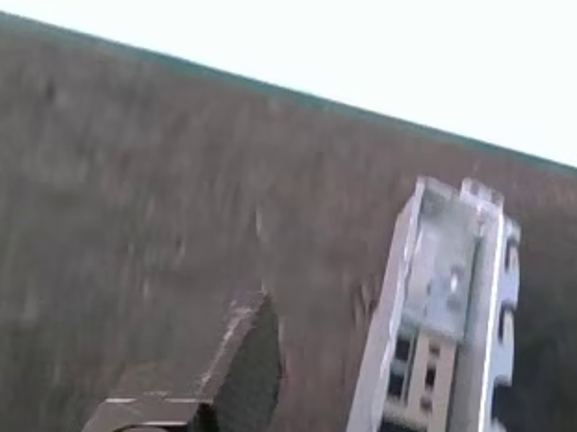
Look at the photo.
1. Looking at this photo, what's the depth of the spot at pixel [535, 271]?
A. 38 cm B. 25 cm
B
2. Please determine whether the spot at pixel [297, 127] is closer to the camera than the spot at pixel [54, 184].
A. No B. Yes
A
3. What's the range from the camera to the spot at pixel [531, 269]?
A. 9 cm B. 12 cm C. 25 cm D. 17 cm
C
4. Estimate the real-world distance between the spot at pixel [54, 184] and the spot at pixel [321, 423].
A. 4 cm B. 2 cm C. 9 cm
C
